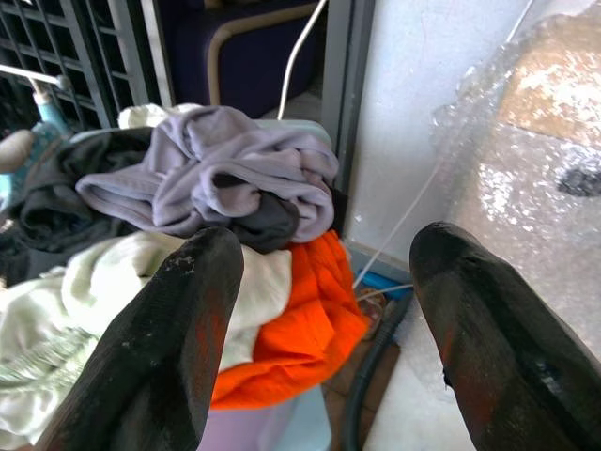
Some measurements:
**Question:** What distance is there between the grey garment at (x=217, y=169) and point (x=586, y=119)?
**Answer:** 25.7 cm

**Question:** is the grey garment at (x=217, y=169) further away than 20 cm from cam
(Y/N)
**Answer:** Y

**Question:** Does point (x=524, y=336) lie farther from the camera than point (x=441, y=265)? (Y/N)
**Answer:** N

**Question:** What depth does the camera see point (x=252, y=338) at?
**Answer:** 30.0 cm

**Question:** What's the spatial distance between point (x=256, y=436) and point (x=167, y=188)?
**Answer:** 34.3 cm

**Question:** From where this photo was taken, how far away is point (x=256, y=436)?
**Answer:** 49.1 cm

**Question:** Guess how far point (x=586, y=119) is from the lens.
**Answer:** 25.1 cm

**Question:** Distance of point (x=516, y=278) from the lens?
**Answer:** 7.2 cm

